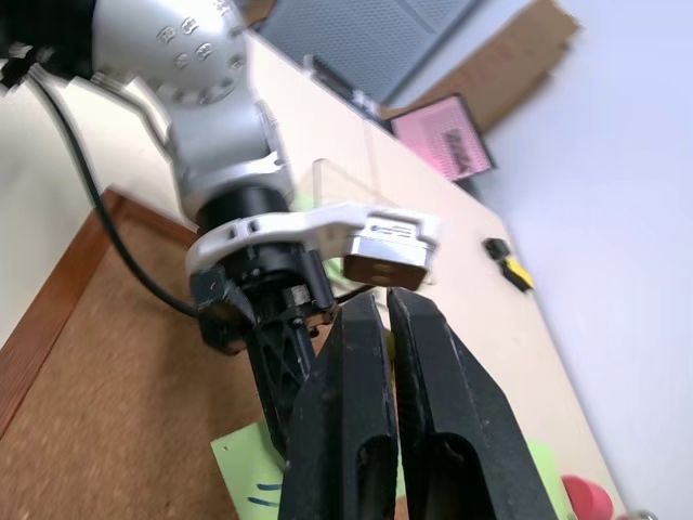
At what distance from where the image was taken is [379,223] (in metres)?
0.199

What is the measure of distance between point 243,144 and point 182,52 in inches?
1.82

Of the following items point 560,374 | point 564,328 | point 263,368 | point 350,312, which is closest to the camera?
point 350,312

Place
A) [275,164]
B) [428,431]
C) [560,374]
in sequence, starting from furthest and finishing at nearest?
[560,374] > [275,164] > [428,431]

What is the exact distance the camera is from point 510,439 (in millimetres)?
60

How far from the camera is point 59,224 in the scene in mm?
256

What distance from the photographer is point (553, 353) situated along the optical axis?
67.1 centimetres

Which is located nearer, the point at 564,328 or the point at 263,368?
the point at 263,368

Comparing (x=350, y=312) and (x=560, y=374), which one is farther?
(x=560, y=374)

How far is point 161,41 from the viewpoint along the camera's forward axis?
181mm

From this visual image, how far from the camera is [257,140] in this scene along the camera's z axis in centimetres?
20.7

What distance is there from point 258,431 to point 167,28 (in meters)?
0.172

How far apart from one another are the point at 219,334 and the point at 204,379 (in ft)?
0.189

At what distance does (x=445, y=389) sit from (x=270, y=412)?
12.2cm

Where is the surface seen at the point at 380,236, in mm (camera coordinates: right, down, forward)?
(19, -10, 196)

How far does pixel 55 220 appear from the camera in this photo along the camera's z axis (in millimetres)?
257

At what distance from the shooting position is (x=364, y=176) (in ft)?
1.984

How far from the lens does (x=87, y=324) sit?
8.57 inches

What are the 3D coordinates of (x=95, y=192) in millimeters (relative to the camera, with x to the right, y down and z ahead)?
(-137, -38, 237)

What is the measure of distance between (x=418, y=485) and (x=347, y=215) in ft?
0.459

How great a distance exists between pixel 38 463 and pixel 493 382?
190 mm

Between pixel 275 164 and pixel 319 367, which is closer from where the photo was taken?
pixel 319 367

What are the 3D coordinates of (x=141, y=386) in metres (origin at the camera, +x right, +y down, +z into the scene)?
(-0.102, 0.065, 0.217)
